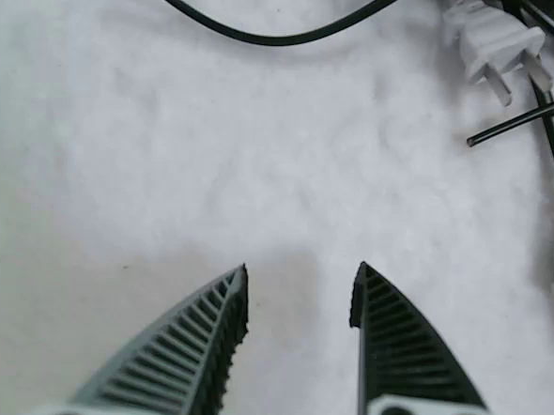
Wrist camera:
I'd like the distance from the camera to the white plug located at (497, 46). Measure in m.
0.145
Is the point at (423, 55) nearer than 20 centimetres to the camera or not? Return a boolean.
true
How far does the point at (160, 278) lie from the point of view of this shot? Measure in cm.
14.1
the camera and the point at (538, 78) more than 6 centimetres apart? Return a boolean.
true
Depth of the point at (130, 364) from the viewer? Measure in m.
0.088
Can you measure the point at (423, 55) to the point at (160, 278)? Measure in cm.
12.2
